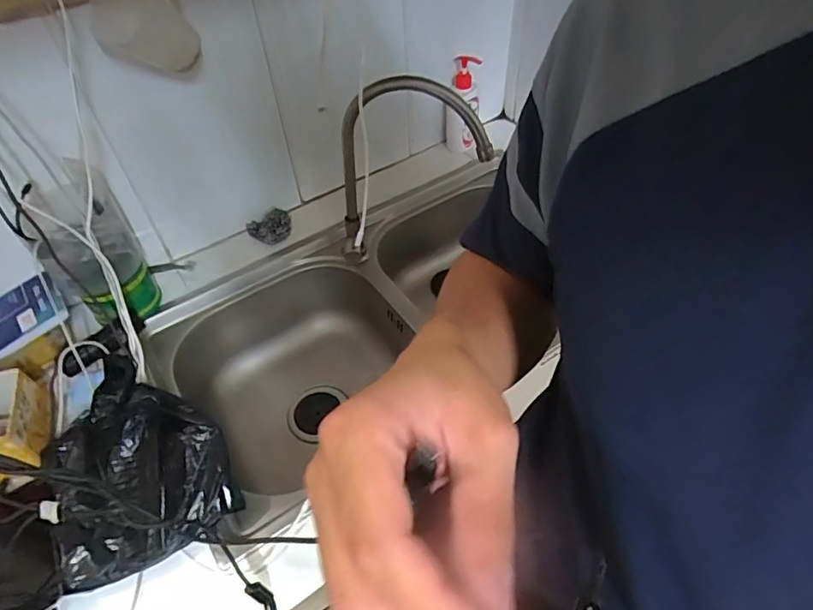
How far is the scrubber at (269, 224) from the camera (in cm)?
90.7
